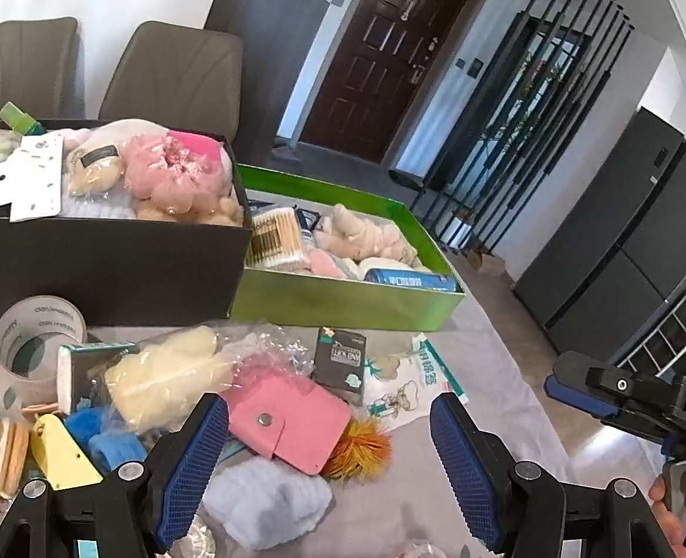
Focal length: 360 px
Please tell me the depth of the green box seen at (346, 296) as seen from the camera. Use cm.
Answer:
36 cm
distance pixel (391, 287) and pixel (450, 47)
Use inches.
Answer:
130 in
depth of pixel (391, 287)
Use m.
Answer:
0.36 m
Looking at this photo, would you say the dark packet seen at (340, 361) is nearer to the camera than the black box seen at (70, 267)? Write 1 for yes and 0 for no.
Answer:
0
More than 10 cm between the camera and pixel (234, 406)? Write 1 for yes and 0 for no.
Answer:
1
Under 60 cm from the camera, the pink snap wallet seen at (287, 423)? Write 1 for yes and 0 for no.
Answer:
1
